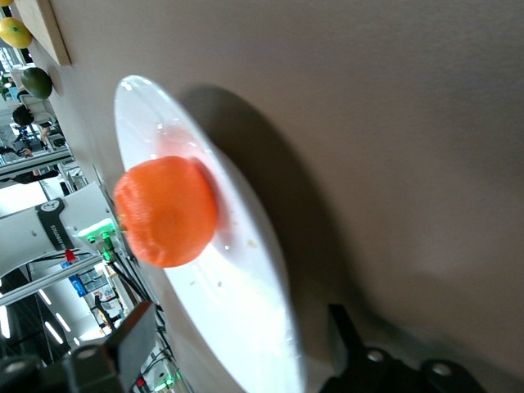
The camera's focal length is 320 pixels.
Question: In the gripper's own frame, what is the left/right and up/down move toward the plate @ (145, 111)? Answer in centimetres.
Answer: 6.1 cm left, 10.8 cm up

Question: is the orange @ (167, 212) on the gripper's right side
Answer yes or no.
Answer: no

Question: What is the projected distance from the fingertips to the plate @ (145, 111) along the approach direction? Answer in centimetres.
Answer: 4.1 cm

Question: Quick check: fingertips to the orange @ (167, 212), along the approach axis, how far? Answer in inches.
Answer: 1.0 in

